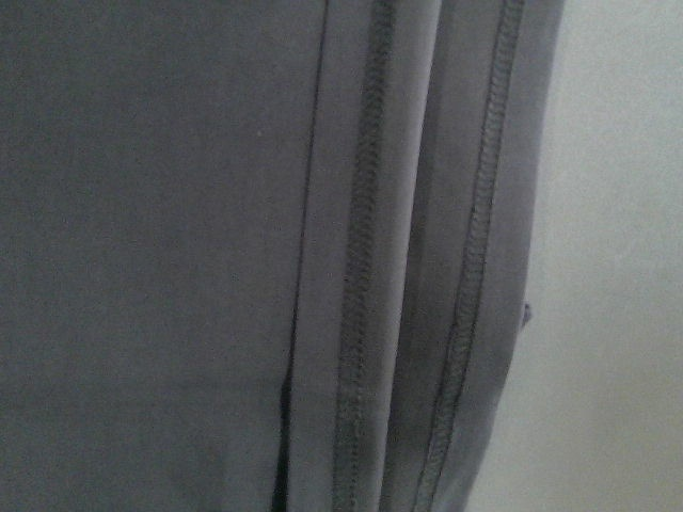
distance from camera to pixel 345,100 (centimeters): 14
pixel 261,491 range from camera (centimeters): 15
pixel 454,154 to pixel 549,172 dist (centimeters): 3
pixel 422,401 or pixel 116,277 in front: pixel 116,277
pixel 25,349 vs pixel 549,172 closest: pixel 25,349
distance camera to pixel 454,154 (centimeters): 15
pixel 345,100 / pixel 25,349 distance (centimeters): 11
